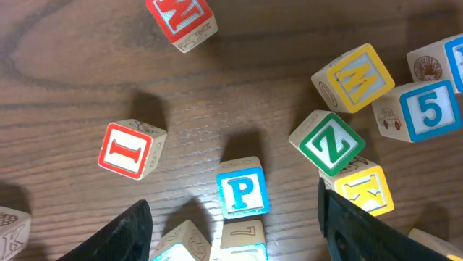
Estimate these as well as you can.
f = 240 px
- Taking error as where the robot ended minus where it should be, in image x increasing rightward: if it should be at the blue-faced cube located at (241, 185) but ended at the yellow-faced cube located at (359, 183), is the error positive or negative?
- Positive
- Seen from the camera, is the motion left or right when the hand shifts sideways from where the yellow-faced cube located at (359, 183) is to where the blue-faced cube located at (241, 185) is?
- Left
